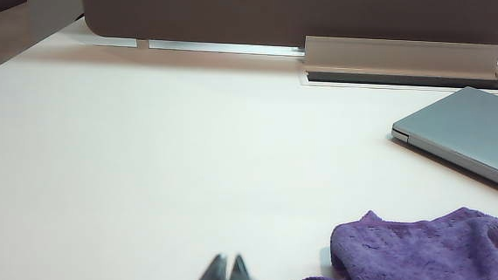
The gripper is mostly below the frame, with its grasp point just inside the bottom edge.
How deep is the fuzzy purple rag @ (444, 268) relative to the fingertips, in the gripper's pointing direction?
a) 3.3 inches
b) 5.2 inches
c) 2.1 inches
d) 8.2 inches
b) 5.2 inches
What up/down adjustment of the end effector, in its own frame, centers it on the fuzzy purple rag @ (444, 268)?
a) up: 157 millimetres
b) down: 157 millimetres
b) down: 157 millimetres
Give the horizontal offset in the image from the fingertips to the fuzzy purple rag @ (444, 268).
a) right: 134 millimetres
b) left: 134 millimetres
a) right: 134 millimetres
